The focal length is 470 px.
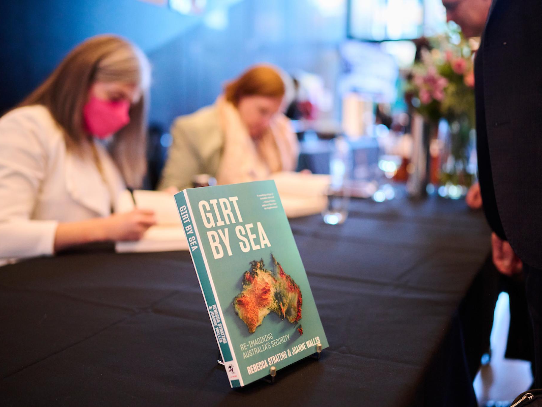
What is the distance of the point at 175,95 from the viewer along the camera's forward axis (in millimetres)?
3726

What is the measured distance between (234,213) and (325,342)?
209 mm

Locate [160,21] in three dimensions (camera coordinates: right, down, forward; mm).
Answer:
(-803, -1320, 3398)

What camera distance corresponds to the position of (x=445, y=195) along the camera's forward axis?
2195mm

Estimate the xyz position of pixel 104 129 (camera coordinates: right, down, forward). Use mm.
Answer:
(-503, -224, 1415)

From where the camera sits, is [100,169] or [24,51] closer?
[100,169]

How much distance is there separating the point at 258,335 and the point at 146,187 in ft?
7.78

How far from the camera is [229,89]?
2453 millimetres

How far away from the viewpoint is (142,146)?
164 cm

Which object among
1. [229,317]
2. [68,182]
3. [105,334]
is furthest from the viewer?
[68,182]

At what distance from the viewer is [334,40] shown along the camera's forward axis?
274 inches

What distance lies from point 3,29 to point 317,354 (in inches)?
92.5

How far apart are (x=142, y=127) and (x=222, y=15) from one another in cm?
308

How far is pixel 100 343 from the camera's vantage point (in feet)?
2.09

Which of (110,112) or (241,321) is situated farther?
(110,112)

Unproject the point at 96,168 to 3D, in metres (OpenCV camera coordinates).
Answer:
(-0.55, -0.11, 1.47)

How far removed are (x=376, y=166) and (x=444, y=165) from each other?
35 cm

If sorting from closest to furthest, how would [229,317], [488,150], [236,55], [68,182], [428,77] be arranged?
[229,317] < [488,150] < [68,182] < [428,77] < [236,55]

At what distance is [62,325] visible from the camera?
2.29ft

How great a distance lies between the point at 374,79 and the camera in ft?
25.1

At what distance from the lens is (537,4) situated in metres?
0.73

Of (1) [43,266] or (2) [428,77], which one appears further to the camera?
(2) [428,77]

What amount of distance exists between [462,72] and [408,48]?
6.00 metres
